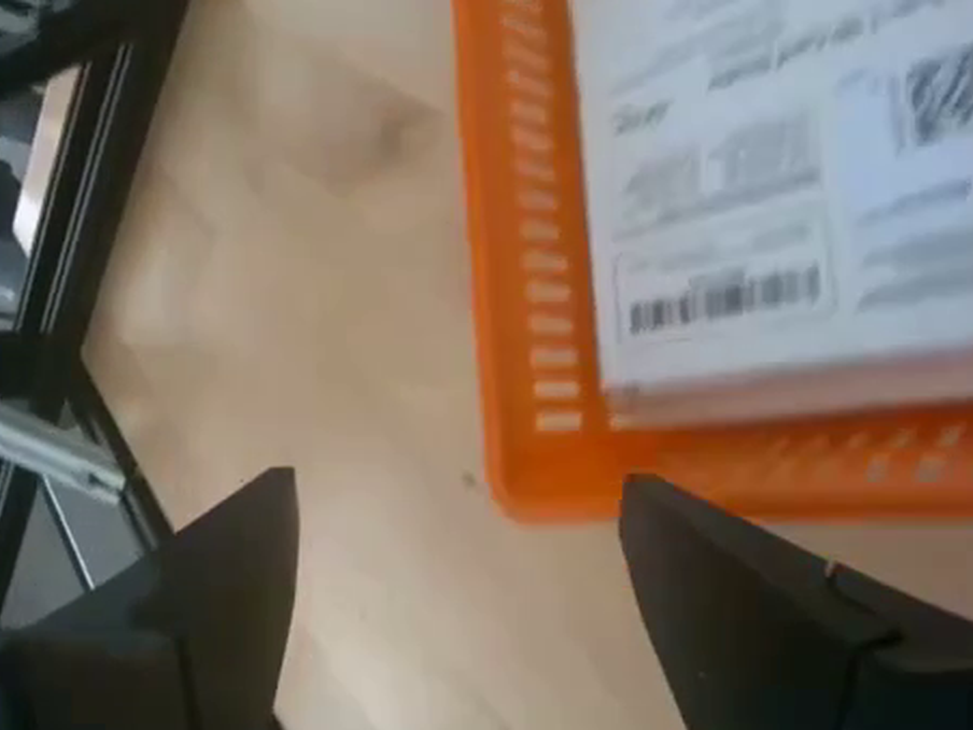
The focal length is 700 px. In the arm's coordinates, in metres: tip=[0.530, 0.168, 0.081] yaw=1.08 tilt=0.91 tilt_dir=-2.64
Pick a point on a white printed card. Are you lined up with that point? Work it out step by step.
White printed card: pixel (825, 175)
Spot straight below the gripper: (588, 495)
Gap right in the image ≈ 0.036 m
Gap up in the image ≈ 0.056 m
Image right, in the arm's axes = (cos(yaw), sin(yaw)) = (cos(1.08), sin(1.08)) = (0.471, 0.882)
Image up, in the arm's axes = (-sin(yaw), cos(yaw)) = (-0.882, 0.471)
Move = gap right × image right + gap up × image up = 0.036 × (0.471, 0.882) + 0.056 × (-0.882, 0.471) = (-0.032, 0.058) m
Goal = tip + move = (0.530, 0.168) + (-0.032, 0.058) = (0.498, 0.226) m
Distance to move = √((-0.032)² + 0.058²) = 0.066 m
Lined up (within 0.02 m)? 0.066 ≥ 0.02, so no
